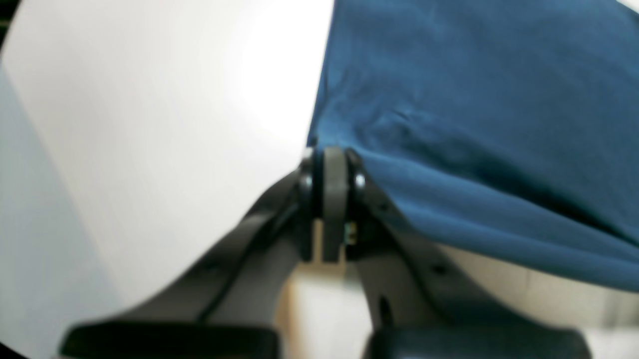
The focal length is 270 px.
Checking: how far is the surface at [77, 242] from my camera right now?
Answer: around 18.7 centimeters
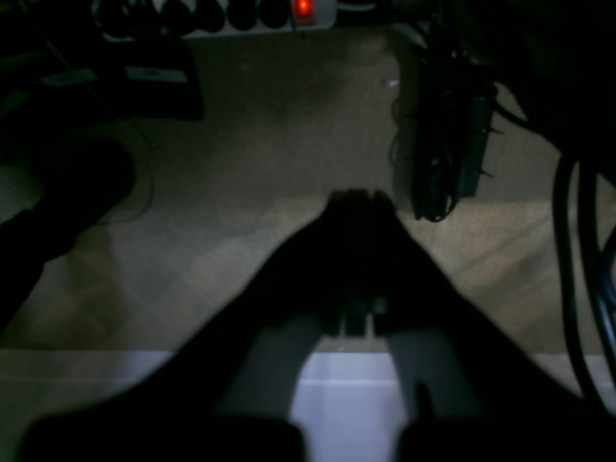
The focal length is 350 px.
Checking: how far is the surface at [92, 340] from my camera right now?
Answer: around 111.9 centimeters
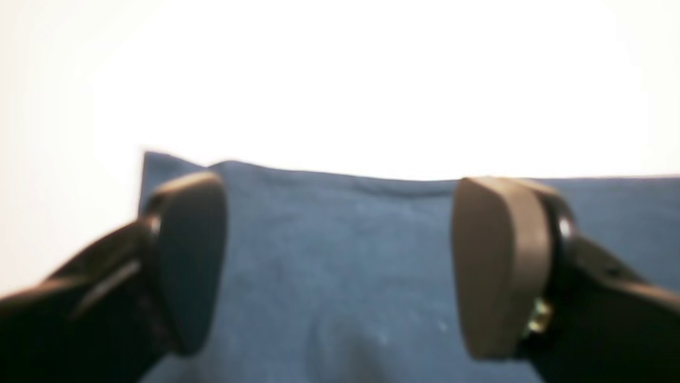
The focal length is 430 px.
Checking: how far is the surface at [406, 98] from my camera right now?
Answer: around 24.7 centimeters
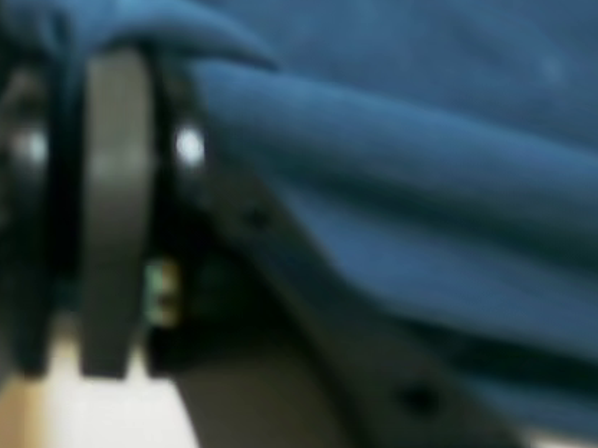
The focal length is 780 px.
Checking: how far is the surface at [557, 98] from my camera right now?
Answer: around 18.8 centimeters
